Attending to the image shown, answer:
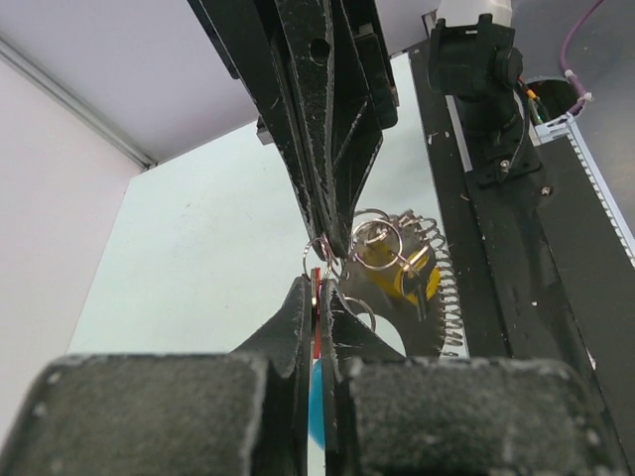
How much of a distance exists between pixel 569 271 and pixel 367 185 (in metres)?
0.279

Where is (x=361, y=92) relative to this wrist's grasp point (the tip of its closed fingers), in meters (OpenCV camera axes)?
(0.022, -0.090, 0.039)

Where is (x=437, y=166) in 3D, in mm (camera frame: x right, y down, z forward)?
(157, -101, 522)

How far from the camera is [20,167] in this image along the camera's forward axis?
2.410 feet

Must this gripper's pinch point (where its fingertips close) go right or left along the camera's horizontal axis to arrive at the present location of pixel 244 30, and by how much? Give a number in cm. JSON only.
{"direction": "left", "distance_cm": 2.9}

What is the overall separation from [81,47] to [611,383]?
3.218 feet

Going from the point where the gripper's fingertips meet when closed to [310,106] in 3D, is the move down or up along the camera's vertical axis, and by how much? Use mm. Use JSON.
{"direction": "up", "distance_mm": 72}

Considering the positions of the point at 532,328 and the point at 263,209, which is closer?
the point at 532,328

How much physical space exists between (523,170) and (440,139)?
0.135 meters

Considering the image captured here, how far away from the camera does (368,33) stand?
0.583 feet

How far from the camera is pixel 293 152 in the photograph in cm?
16.2

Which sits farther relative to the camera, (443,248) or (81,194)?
(81,194)

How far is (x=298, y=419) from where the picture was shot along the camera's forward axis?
55 millimetres

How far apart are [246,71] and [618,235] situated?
1.250 ft

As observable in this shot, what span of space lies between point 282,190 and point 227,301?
204 millimetres

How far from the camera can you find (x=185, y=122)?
0.916m

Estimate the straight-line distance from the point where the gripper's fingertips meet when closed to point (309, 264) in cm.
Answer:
39.3

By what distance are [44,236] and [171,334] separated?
363mm

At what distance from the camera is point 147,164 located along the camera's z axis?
101.0 centimetres

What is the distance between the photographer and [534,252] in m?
0.395

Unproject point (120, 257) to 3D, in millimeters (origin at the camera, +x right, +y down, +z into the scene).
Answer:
(-414, 34, 797)

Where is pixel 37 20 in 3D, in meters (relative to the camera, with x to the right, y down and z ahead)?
(-0.532, -0.414, 0.722)

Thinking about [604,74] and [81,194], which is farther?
[81,194]

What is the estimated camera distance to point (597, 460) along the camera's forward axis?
0.030 metres

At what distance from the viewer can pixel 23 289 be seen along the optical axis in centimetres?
68.3

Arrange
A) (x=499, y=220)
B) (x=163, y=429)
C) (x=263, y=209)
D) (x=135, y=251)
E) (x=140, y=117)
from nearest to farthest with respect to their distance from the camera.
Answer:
1. (x=163, y=429)
2. (x=499, y=220)
3. (x=263, y=209)
4. (x=135, y=251)
5. (x=140, y=117)

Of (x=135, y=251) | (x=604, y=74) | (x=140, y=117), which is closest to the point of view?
(x=604, y=74)
